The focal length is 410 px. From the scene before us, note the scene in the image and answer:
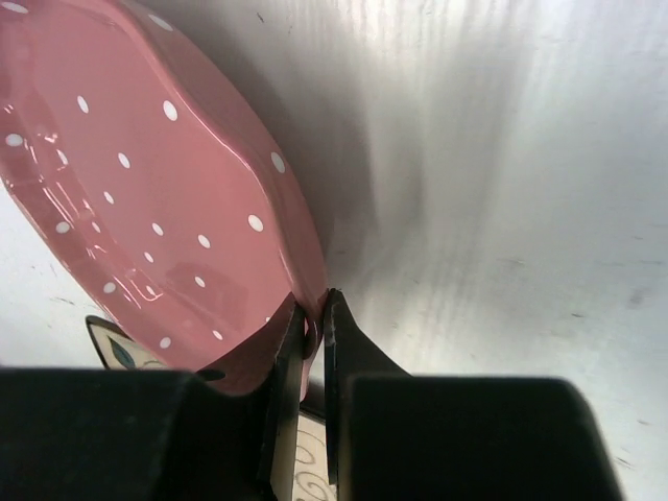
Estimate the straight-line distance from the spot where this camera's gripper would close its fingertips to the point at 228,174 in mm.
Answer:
59

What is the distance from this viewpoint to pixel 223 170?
0.508ft

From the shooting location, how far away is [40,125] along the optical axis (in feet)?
0.659

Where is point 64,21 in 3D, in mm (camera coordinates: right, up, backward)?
(-102, 89, -153)

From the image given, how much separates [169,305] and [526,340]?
181 millimetres

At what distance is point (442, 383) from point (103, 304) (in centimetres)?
23.8

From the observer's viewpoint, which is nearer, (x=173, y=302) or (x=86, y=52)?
(x=86, y=52)

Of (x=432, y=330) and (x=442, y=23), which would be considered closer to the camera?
(x=442, y=23)

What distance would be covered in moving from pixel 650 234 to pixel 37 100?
253mm

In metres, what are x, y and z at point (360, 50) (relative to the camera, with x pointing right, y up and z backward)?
(0.008, 0.062, -0.123)

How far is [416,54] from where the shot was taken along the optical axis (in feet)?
0.384

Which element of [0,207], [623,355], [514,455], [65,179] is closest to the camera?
[514,455]

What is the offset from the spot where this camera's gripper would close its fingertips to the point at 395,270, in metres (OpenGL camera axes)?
(0.030, 0.011, -0.012)

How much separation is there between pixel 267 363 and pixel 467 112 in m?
0.090

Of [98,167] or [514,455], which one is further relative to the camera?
[98,167]

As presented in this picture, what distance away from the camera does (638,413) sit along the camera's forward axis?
0.486 ft

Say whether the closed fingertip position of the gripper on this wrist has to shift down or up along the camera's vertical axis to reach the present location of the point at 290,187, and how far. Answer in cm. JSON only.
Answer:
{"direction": "up", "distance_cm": 3.9}

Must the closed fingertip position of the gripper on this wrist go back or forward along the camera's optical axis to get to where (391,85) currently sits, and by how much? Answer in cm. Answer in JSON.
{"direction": "back", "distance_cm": 2.5}

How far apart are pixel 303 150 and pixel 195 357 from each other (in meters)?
0.141

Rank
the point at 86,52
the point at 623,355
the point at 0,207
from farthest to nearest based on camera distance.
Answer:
the point at 0,207, the point at 86,52, the point at 623,355

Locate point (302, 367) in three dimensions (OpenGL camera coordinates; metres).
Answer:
(-0.011, -0.038, -0.138)

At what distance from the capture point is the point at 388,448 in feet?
0.123

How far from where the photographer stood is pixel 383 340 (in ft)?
0.611

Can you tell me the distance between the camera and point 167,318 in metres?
0.230

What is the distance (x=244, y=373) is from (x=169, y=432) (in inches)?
1.70

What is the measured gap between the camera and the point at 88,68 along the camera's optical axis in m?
0.164

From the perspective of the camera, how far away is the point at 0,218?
292 mm
